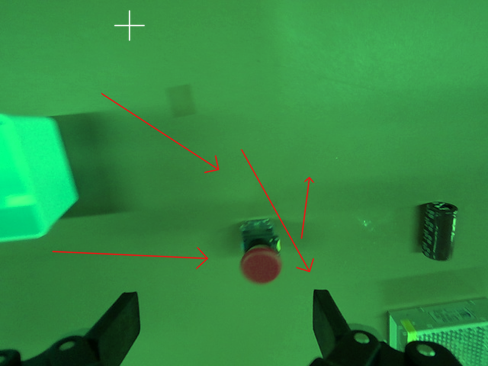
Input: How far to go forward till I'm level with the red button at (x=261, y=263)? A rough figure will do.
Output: Still 4 inches.
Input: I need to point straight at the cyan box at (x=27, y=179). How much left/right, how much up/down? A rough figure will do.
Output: The offset is 7 inches left and 2 inches up.
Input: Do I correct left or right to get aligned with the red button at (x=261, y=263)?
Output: The red button at (x=261, y=263)? right.
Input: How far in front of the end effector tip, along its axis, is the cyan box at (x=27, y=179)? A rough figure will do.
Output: Roughly 3 inches.
